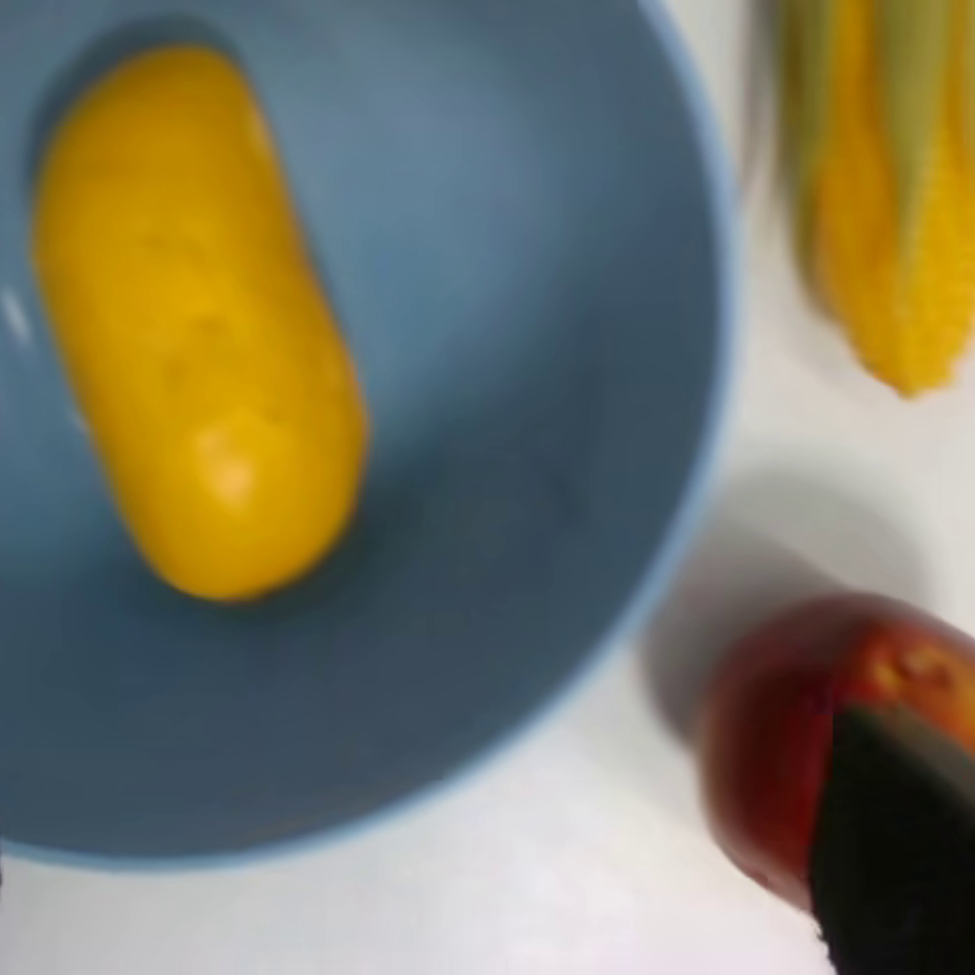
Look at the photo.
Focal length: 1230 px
- The apple at pixel (839, 651): nearer than 8 cm to the end effector's fingertips?
[A] No
[B] Yes
- A
